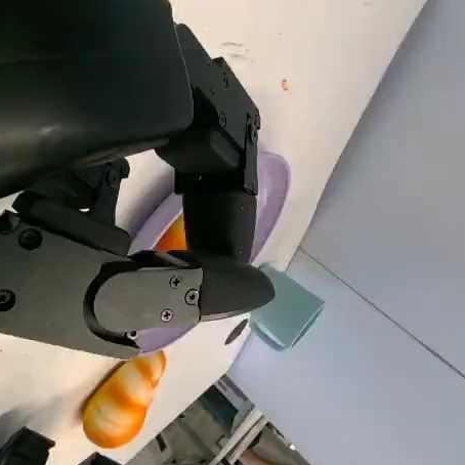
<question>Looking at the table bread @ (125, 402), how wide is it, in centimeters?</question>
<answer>5.1</answer>
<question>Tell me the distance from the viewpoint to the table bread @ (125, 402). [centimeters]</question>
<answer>35.4</answer>
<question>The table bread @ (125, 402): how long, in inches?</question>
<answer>4.0</answer>
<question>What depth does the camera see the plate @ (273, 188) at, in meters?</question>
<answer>0.361</answer>
